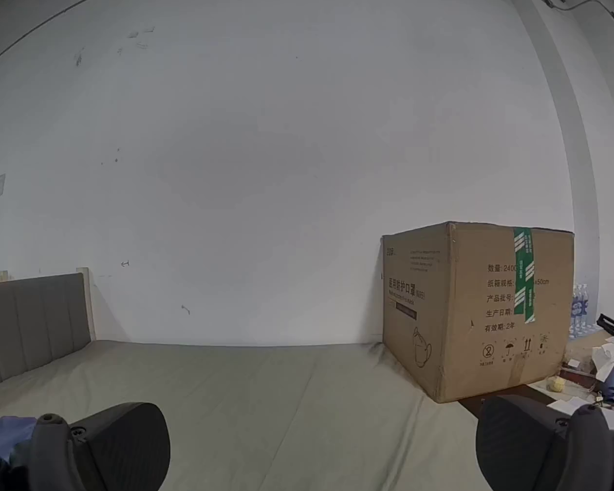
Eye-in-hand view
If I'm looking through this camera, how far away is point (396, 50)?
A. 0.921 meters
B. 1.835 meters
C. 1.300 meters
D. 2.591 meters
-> C
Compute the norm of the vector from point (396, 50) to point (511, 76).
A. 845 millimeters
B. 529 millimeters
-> A
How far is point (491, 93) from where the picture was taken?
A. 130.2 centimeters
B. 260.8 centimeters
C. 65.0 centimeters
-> A
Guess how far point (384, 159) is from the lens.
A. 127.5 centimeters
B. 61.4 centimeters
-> A
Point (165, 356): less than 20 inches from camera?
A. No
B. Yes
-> A
